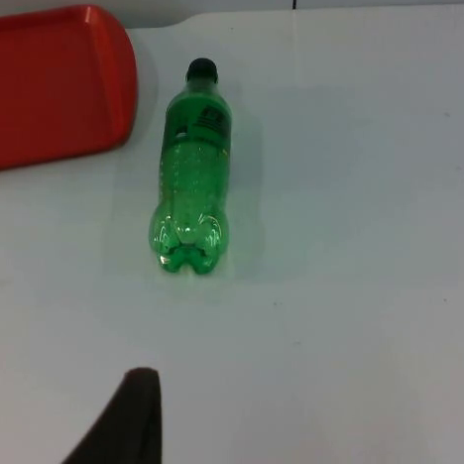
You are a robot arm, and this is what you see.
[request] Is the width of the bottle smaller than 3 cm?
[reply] No
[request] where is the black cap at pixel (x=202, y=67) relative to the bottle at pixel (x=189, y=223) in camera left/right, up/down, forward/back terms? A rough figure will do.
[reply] 1 cm to the right / 16 cm up / 14 cm forward
